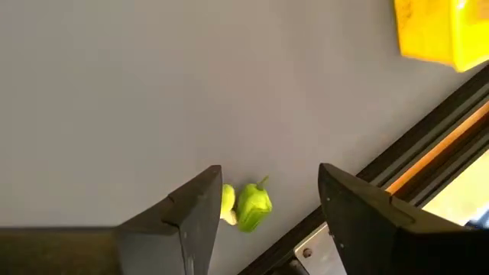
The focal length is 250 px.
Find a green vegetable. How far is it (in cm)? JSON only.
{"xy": [254, 201], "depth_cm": 19.0}
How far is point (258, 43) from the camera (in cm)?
18.6
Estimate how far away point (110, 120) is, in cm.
16.9
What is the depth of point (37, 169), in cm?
16.2
